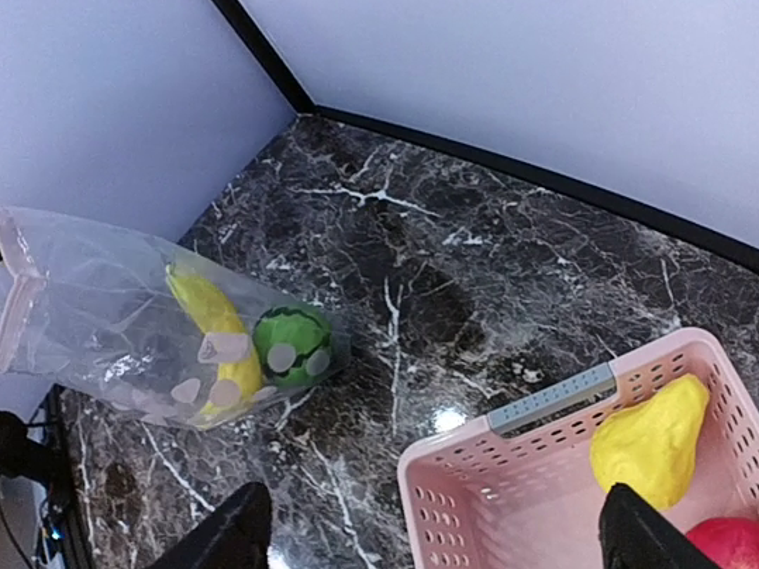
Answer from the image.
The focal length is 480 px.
Comparing distances from the fingertips to the basket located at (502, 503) and to the red fruit, the shorter one belongs to the red fruit.
The range from the camera to the banana is 0.34 m.
Taken left-right from the claw, the banana is located 0.17 m to the left.
